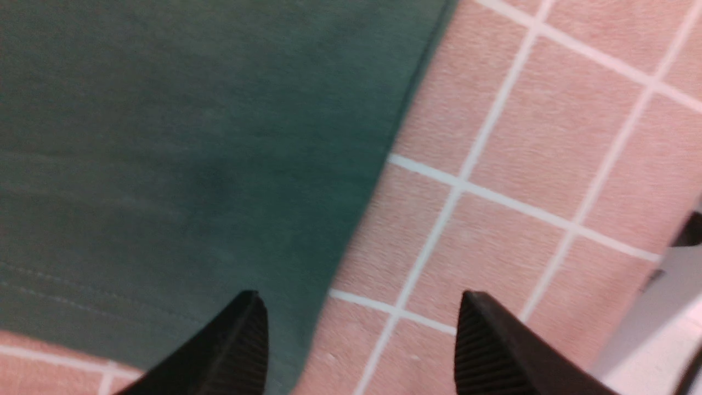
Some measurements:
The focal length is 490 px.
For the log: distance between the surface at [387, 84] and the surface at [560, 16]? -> Looks like 50 mm.
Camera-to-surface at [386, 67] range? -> It's 133 mm away.
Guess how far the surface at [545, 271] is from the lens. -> It's 165 mm away.
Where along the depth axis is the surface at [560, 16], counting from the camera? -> Its depth is about 135 mm.
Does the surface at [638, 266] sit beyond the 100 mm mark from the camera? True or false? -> true
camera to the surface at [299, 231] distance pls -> Estimated at 147 mm.
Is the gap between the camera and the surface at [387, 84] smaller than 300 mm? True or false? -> true
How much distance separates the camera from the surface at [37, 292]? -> 141 mm from the camera.
